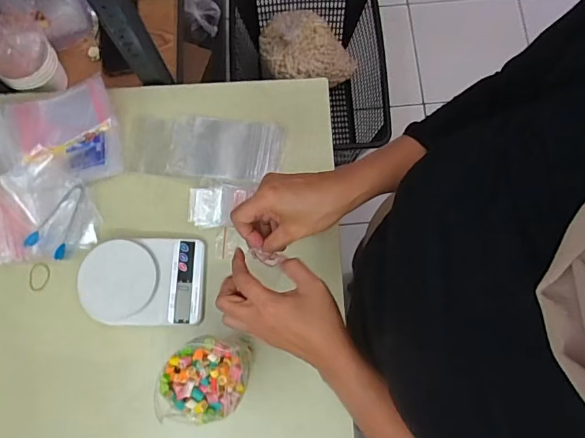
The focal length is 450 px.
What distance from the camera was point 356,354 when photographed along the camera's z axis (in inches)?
16.47

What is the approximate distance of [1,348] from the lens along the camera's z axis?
67.1 centimetres

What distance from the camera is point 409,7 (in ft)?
5.53

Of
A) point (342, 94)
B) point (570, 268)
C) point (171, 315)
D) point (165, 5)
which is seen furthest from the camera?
point (342, 94)

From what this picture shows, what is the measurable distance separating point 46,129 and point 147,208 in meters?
0.21

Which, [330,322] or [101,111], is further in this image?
[101,111]

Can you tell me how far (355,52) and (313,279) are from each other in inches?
47.98

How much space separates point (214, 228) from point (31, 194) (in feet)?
0.94

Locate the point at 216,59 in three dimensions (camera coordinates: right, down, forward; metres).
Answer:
(-0.247, -0.518, 1.453)

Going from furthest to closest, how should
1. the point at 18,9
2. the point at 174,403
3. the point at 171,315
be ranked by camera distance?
the point at 18,9 → the point at 171,315 → the point at 174,403

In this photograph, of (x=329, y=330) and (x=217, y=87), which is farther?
(x=217, y=87)

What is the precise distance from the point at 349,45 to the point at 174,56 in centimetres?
78.2

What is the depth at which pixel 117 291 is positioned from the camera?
65.3 cm

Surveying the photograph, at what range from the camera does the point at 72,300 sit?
689mm

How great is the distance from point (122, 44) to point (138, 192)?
22.4 cm

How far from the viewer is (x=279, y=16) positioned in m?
1.42

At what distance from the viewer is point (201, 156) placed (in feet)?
2.37

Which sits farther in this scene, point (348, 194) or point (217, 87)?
point (217, 87)

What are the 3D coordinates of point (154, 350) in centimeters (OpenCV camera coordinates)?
(-20.9, 20.0, 68.0)

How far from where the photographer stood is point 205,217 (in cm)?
69.4

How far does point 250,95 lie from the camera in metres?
0.75

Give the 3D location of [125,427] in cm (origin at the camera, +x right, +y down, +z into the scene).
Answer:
(-24.6, 30.7, 65.9)

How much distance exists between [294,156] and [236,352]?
34.8 centimetres
